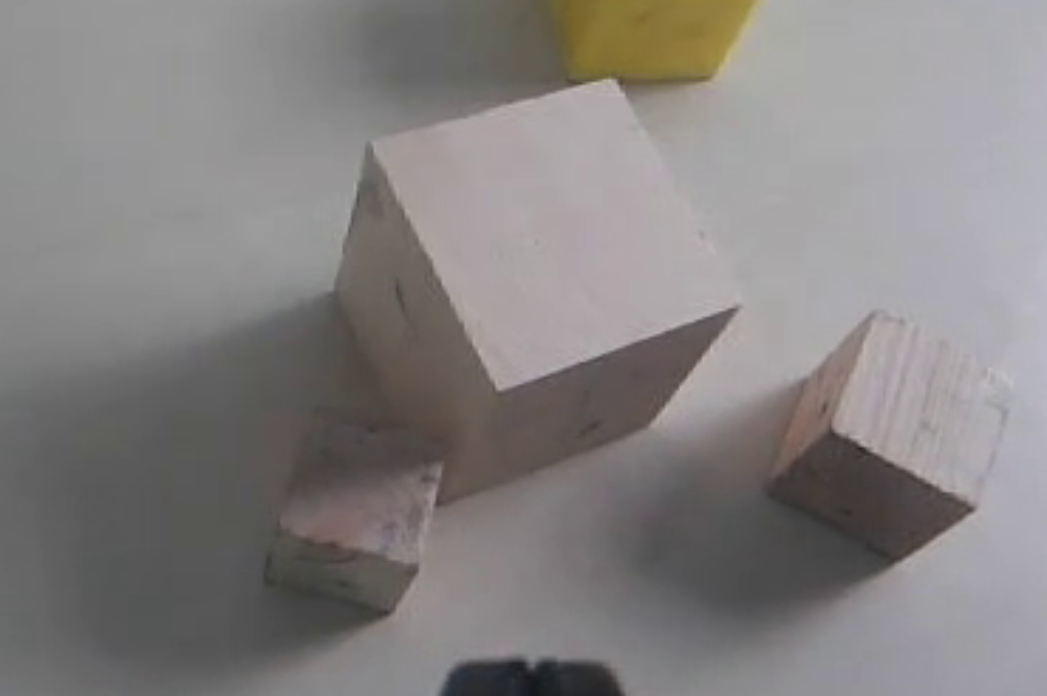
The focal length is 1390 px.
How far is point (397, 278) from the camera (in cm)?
38.7
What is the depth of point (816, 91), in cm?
53.3
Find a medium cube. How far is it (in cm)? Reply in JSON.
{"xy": [530, 290], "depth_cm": 36.6}
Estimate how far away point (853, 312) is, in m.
0.489
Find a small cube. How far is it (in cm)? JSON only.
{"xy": [895, 428], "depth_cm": 40.9}
